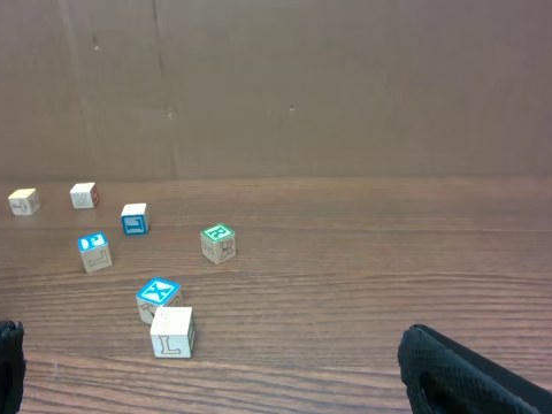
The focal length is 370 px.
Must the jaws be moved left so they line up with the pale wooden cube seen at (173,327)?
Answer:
yep
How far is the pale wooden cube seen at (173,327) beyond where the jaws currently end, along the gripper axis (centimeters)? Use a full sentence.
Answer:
The forward offset of the pale wooden cube seen at (173,327) from the gripper's fingertips along the gripper's pointing direction is 16.0 cm.
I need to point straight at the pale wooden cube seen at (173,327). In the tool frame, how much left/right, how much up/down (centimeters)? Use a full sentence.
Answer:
Aligning the claw with the pale wooden cube seen at (173,327) in the tool frame takes 4.0 cm to the left and 14.2 cm down.
